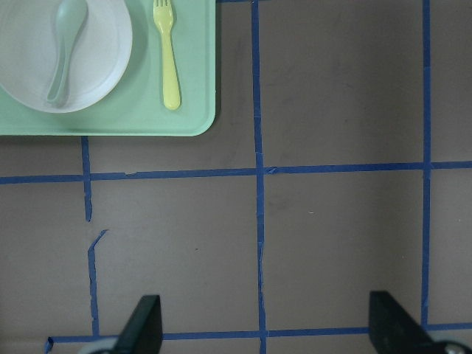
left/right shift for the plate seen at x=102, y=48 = Left: 20.0 cm.
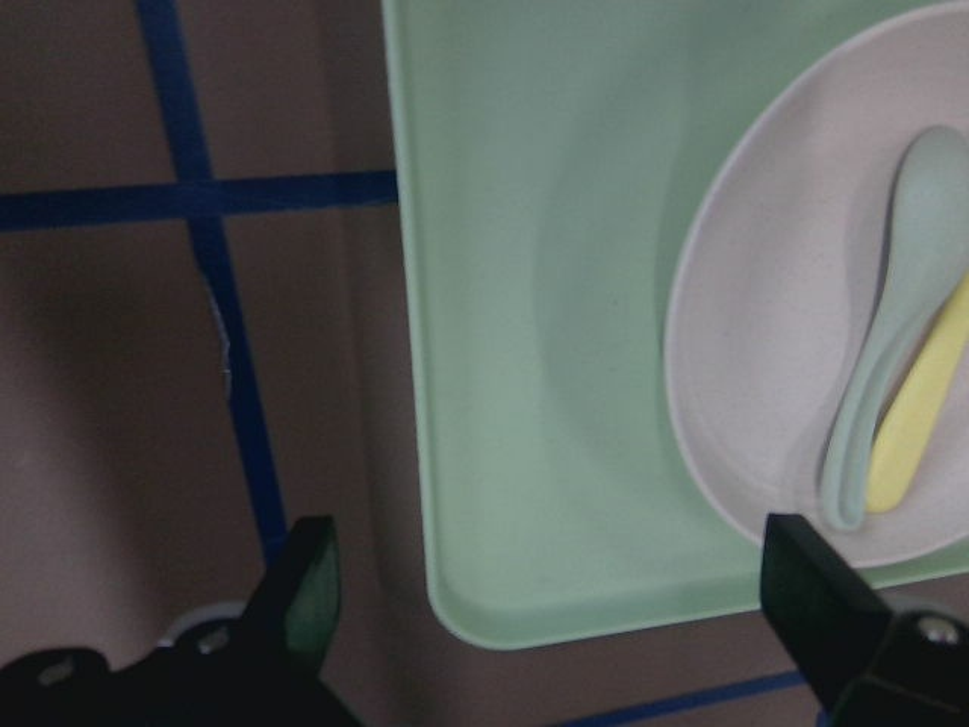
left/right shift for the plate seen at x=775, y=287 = Right: 8.4 cm.
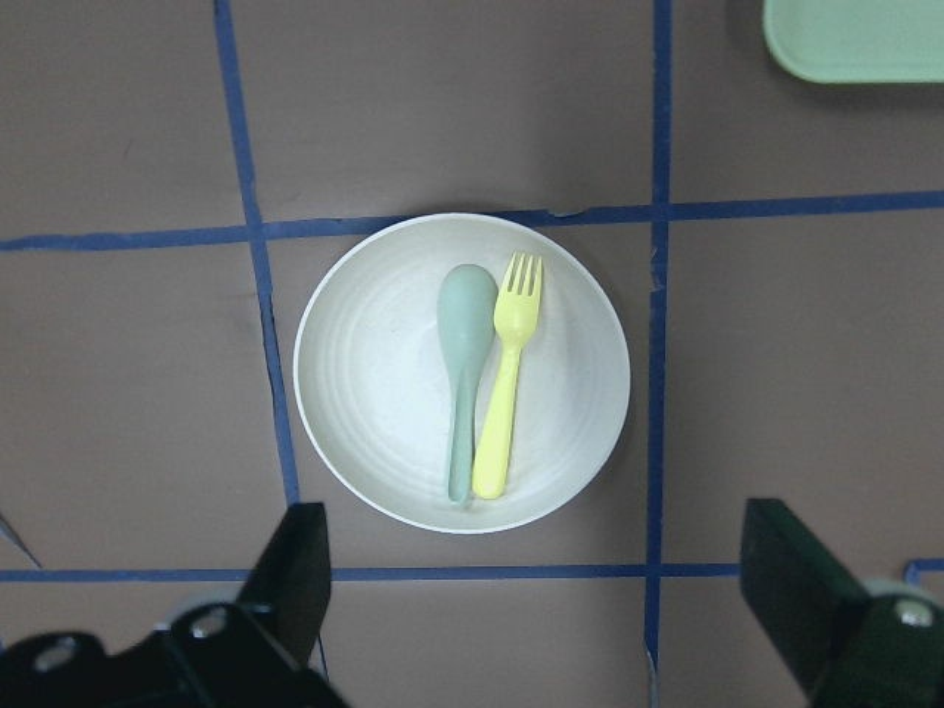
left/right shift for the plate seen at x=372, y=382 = Left: 8.8 cm.
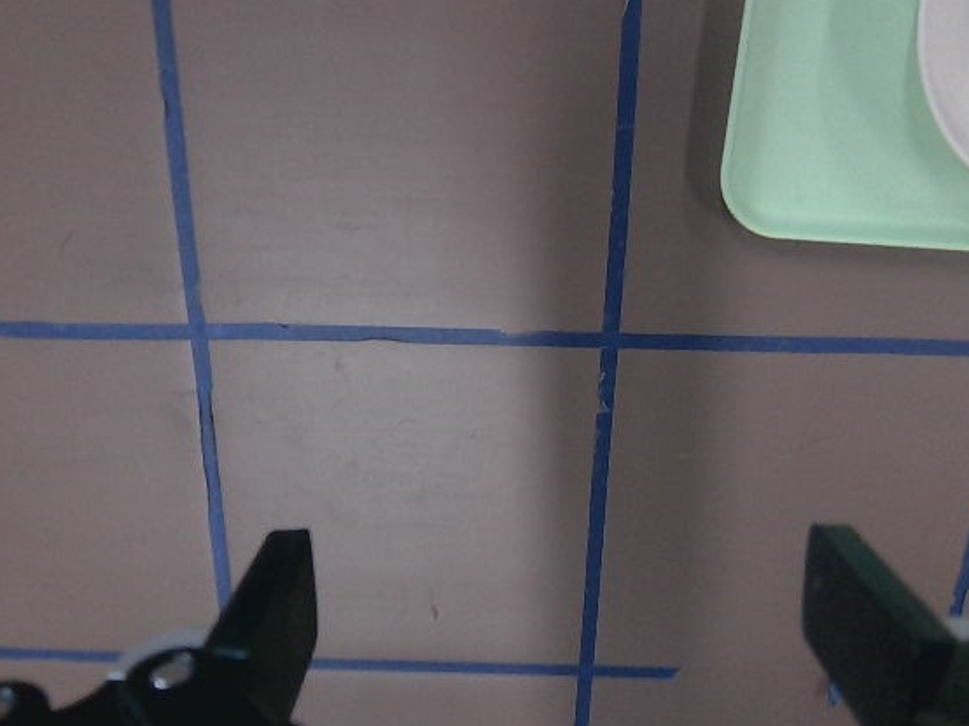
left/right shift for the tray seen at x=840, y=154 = Right: 16.6 cm.
